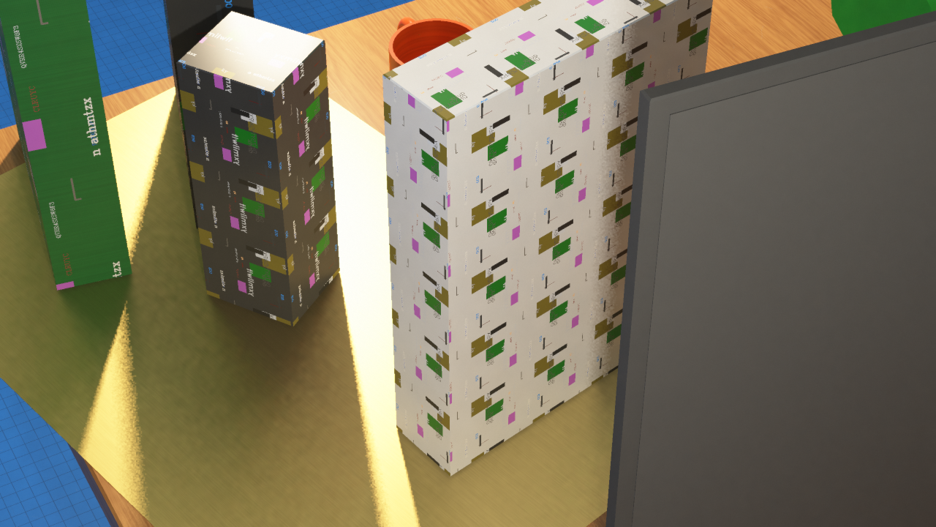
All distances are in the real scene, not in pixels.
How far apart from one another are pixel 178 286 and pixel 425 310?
0.279 metres

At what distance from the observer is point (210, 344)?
127.4 cm

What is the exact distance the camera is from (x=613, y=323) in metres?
1.220

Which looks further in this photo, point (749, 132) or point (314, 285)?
point (314, 285)

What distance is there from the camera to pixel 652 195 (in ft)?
2.316

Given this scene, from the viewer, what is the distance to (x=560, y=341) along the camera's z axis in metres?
1.186

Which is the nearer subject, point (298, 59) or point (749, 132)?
point (749, 132)

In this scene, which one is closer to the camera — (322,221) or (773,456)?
(773,456)

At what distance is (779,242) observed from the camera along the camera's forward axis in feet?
2.477

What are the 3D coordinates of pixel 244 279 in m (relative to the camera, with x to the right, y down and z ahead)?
(-0.156, 0.012, 1.279)

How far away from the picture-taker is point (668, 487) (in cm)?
83.5

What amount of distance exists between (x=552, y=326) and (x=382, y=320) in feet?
0.548

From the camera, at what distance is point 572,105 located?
41.64 inches

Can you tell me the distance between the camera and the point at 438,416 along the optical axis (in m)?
1.157

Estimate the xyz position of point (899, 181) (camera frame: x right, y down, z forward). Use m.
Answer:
(0.180, -0.034, 0.762)

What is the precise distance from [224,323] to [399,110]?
32.5cm

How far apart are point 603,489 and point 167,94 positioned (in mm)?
533

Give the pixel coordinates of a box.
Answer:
(262, 165)
